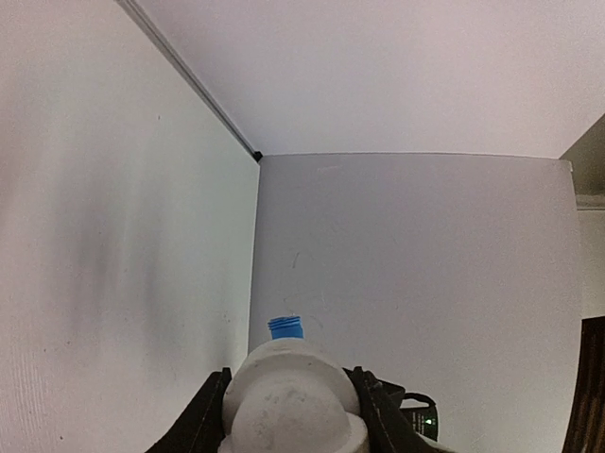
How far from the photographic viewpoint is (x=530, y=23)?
0.343 m

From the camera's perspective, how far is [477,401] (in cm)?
66.8

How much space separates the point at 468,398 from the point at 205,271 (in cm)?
73.7

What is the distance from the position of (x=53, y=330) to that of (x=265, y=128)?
2.135 feet

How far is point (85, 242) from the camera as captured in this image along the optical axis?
0.306m

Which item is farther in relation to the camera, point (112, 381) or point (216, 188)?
point (216, 188)

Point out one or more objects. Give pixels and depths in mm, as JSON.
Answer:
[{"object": "fitting", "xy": [292, 396], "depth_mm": 67}]

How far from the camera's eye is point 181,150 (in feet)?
1.671

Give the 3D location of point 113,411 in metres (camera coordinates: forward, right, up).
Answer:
(0.315, -0.230, -0.244)

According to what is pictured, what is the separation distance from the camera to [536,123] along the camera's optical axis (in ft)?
1.988

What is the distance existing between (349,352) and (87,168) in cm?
72.3

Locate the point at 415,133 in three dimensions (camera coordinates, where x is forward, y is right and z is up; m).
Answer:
(0.750, 0.304, 0.219)

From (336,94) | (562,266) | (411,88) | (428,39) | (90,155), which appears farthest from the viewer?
(562,266)

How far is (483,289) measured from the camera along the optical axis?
28.91 inches

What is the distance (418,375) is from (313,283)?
374mm

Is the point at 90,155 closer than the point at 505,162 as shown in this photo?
Yes

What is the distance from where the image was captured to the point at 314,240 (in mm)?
859

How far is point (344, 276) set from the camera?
824mm
